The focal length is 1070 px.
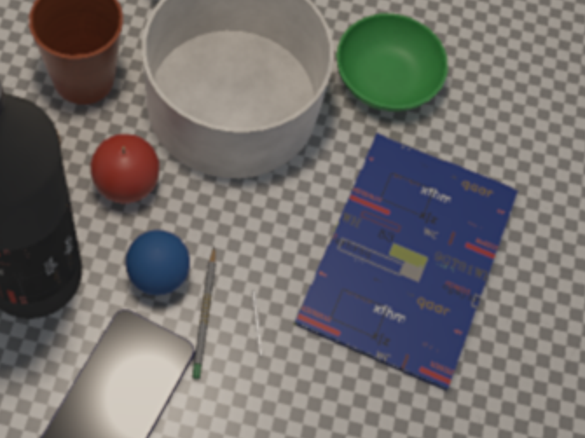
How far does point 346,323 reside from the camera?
940mm

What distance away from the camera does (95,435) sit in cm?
87.8

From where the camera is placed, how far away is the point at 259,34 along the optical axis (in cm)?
105.7

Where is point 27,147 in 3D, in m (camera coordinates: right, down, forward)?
(-0.176, -0.047, 0.699)

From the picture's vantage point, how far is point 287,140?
3.140 feet

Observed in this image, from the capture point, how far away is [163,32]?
3.263ft

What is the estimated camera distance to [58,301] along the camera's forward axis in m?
0.907

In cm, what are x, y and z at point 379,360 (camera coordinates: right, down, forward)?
(7.4, 12.1, 93.9)

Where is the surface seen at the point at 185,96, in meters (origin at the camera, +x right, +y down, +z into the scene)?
(-0.102, -0.117, 1.022)

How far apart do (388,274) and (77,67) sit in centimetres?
33.0

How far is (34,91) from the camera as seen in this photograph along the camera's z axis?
1.012 m

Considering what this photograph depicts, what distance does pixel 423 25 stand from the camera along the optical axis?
1.049 m

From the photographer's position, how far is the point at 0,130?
2.224 feet
